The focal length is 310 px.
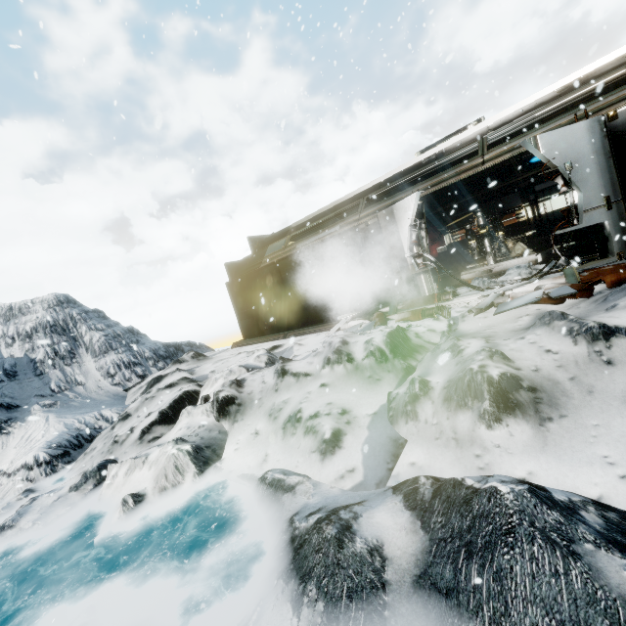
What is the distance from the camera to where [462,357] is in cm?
436

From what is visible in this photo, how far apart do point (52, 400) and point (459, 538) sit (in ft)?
42.6

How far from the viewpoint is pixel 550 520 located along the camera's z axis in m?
2.06

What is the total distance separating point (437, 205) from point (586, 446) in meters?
13.4

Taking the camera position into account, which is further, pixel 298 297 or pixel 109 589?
pixel 298 297

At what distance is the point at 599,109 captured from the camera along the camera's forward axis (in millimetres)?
6062

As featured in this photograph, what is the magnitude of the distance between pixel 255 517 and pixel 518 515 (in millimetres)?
3017

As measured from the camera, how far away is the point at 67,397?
11.0 meters

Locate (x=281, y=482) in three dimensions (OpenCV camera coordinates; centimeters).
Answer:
(-41, 220, 406)

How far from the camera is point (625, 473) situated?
2602mm

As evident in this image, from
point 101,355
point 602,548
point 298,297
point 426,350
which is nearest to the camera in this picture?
point 602,548

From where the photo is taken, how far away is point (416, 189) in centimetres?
863

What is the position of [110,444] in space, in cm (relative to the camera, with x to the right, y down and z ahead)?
(-470, 304, 724)

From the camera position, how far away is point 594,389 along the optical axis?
325 cm

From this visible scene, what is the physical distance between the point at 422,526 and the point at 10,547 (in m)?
6.44

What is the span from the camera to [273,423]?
542cm

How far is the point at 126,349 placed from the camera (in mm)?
13375

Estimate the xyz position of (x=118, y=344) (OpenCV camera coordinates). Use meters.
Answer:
(-8.28, 1.36, 13.34)

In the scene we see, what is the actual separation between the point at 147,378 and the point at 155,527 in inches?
337

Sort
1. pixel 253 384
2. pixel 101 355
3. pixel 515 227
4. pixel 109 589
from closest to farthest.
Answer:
pixel 109 589 → pixel 253 384 → pixel 101 355 → pixel 515 227

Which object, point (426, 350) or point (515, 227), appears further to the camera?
point (515, 227)

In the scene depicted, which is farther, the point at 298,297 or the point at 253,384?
the point at 298,297

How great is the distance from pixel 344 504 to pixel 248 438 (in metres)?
2.60
